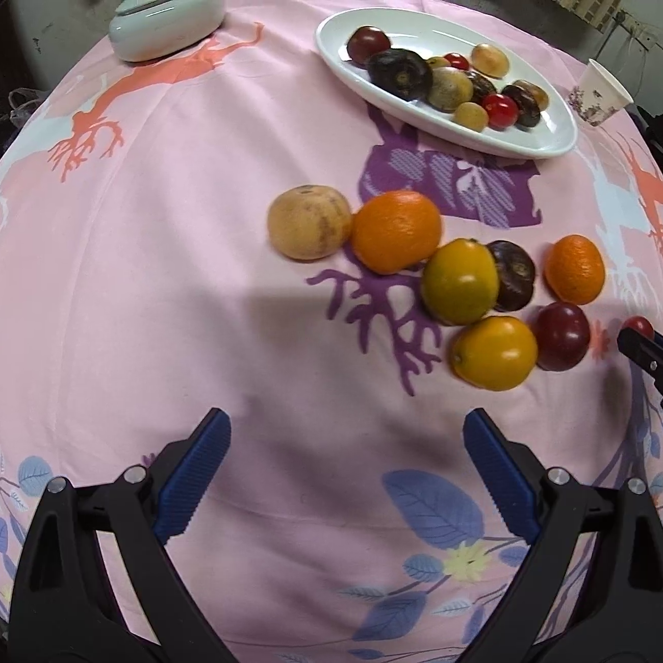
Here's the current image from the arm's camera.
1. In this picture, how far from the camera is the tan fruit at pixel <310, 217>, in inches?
5.2 in from the camera.
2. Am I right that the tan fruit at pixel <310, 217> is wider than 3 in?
no
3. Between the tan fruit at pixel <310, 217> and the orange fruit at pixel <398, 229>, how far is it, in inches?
The distance is about 1.5 in.
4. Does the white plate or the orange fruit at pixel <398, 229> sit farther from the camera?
The white plate is deeper.
